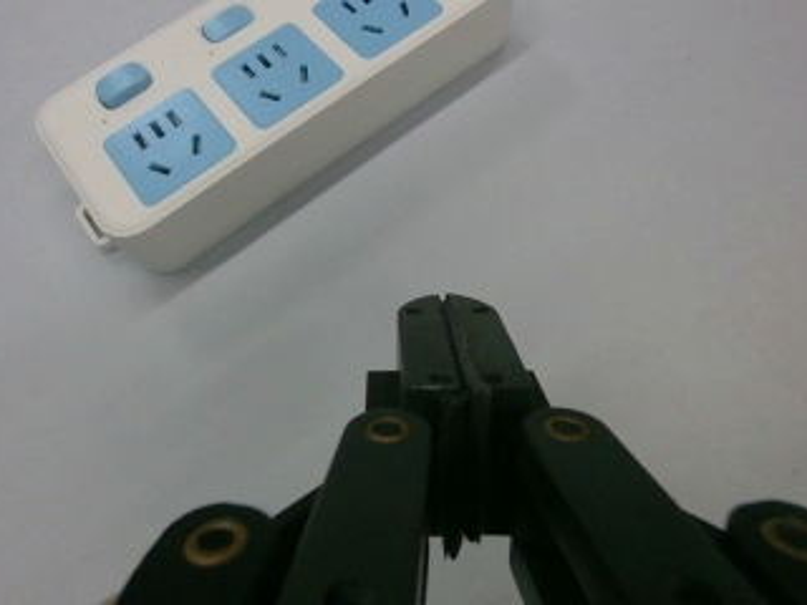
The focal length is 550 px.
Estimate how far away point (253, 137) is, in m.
0.173
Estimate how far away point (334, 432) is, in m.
0.167
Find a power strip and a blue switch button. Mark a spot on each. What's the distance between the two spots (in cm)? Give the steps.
Power strip: at (230, 107), depth ~ 17.8 cm
Blue switch button: at (124, 81), depth ~ 18.3 cm
Gap in the image plane ~ 3.9 cm
Depth gap = 18.3 - 17.8 = 0.5 cm
Total distance = sqrt(gap in the image plane**2 + depth gap**2) = sqrt(3.9**2 + 0.5**2) = 3.9 cm
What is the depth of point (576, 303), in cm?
17.7
